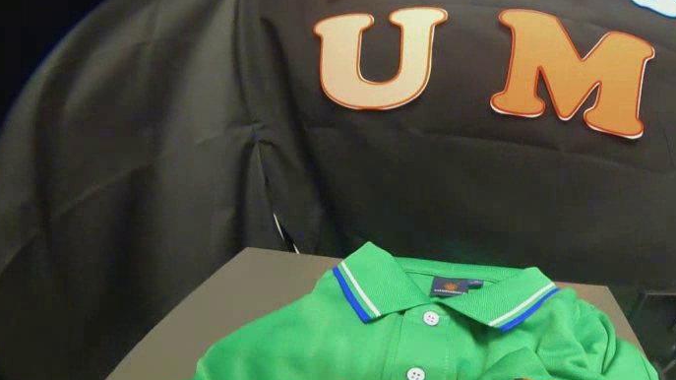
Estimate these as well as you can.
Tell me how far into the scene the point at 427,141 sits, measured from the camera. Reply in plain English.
I'd estimate 71.6 cm.
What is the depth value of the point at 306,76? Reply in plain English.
Depth: 78.7 cm.
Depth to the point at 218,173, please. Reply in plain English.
78.3 cm from the camera.
